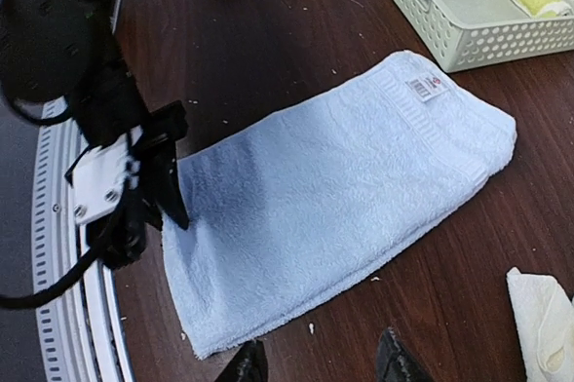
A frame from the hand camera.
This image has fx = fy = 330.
Toward the white tag, the light blue towel at (x=313, y=196) must move in the image in this vertical direction: up.
Which way the basket at (x=497, y=39) moves to reach the light blue towel at (x=313, y=196), left or right in the image: left.
direction to move the light blue towel at (x=313, y=196) to reach the white tag, left or right: right
